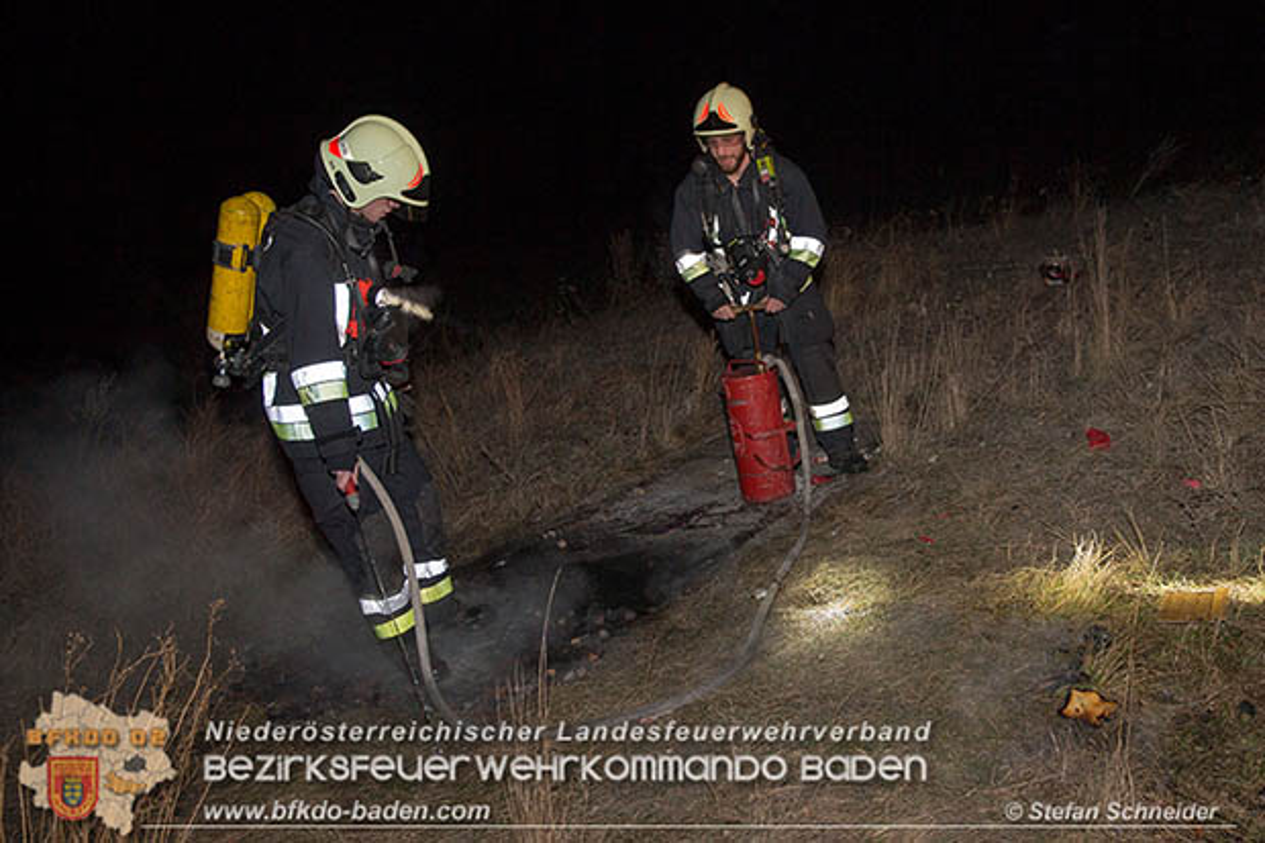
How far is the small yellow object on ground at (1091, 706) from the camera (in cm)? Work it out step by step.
Edges: (1064, 700), (1115, 712)
Real size ~ 16.6 cm
Size in the image = sqrt((1115 - 1064)**2 + (712 - 700)**2) = 52 px
Focal length ~ 1020 px
Depth = focal length * real size / size in the image = 1020 * 16.6 / 52 = 325.6 cm
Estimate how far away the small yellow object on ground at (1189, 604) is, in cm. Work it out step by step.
Edges: (1157, 607), (1230, 602)
Real size ~ 25.4 cm
Size in the image = sqrt((1230 - 1157)**2 + (607 - 602)**2) = 73 px
Depth = focal length * real size / size in the image = 1020 * 25.4 / 73 = 354.9 cm
